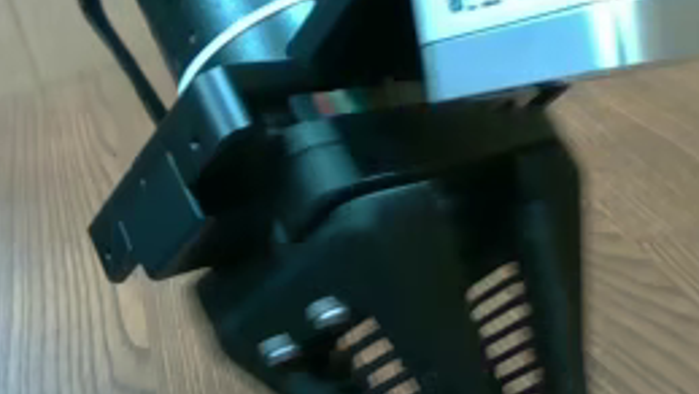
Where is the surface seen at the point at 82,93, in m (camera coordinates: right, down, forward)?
(-0.256, -0.101, 0.876)

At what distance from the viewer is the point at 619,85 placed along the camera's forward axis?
68.5cm

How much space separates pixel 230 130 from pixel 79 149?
0.651m

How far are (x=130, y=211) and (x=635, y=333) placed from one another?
0.343 metres

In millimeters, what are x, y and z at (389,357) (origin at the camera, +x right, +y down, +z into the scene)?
(8, 32, 176)

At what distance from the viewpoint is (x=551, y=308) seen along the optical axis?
0.180 metres

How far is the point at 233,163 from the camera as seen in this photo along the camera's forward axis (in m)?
0.160

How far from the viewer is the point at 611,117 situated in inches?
25.43

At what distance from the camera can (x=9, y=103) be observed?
0.884 metres

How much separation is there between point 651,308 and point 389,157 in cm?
34.4

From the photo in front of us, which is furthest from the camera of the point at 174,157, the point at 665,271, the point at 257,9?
the point at 665,271

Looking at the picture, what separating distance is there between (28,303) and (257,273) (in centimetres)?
44.6

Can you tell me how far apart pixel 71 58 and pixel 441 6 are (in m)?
0.818

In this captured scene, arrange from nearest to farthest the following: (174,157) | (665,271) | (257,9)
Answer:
(174,157), (257,9), (665,271)

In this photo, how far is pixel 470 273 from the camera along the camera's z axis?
177 millimetres

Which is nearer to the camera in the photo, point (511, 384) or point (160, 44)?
point (511, 384)

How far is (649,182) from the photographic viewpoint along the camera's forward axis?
56.4 cm

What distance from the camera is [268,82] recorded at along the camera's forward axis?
161 millimetres

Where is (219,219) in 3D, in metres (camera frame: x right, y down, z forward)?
(-0.024, 0.004, 0.167)

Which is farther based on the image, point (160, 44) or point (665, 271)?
point (665, 271)

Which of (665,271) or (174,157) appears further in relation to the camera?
(665,271)

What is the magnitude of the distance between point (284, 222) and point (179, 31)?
54 millimetres

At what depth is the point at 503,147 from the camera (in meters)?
0.185
